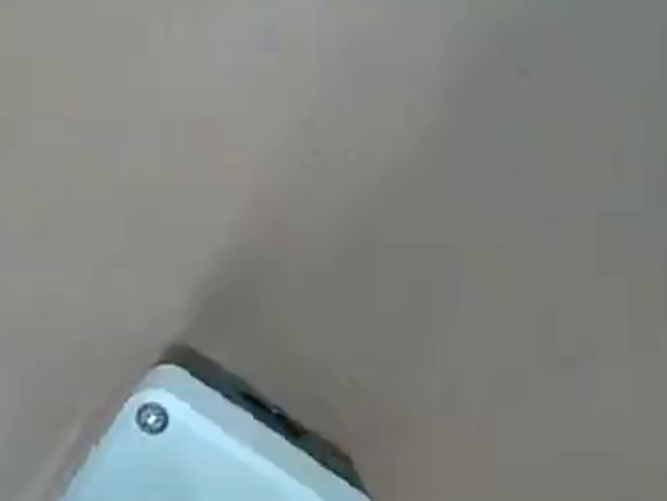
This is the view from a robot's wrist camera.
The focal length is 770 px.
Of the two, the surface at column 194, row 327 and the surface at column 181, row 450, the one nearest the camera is the surface at column 181, row 450.
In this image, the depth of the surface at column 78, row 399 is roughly 0.22 m.
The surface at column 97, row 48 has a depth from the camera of 0.22 m.
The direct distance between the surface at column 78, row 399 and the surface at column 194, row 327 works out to 0.04 m.
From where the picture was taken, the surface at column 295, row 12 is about 0.22 m away.
